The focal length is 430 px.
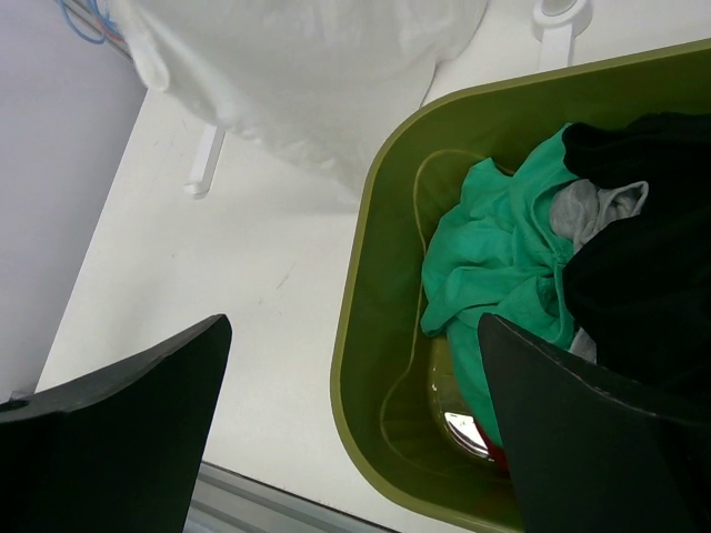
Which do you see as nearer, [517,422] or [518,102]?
[517,422]

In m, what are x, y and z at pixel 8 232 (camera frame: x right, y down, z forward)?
(-0.619, -0.071, 0.762)

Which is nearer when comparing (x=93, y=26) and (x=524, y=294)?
(x=524, y=294)

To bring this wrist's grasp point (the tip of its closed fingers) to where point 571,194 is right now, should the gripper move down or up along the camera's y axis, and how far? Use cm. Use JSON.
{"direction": "up", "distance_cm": 6.7}

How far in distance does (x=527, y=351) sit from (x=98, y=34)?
3.555 feet

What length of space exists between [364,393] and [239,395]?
283mm

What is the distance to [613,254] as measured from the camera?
21.5cm

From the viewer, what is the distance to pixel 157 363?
97 millimetres

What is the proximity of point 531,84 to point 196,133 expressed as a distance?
25.08 inches

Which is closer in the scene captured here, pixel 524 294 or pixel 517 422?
pixel 517 422

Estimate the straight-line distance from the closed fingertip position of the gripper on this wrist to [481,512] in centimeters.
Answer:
14.6

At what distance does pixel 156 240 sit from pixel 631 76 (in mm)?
682

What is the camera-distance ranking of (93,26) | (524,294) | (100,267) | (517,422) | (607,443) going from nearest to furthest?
(607,443) < (517,422) < (524,294) < (100,267) < (93,26)

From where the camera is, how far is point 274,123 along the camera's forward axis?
38.2 cm

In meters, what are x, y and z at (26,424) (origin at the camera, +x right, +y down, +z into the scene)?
(-0.046, 0.021, 0.059)

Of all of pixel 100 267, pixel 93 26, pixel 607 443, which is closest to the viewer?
pixel 607 443

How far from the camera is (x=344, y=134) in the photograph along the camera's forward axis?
445mm

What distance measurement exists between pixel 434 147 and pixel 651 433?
0.306 meters

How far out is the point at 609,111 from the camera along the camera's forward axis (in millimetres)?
294

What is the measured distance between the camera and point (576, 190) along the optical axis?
27.2cm

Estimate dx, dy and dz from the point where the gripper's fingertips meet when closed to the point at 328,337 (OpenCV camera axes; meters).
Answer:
(-0.031, 0.056, 0.346)

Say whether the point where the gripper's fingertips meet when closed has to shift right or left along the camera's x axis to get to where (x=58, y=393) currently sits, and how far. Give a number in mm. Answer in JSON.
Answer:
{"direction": "left", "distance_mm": 55}

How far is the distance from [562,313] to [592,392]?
189mm

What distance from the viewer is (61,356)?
0.744 meters

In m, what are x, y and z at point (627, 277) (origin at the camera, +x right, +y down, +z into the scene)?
(0.131, 0.002, 0.208)

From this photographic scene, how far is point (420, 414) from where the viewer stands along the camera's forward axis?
36.4 centimetres

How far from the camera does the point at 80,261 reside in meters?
0.868
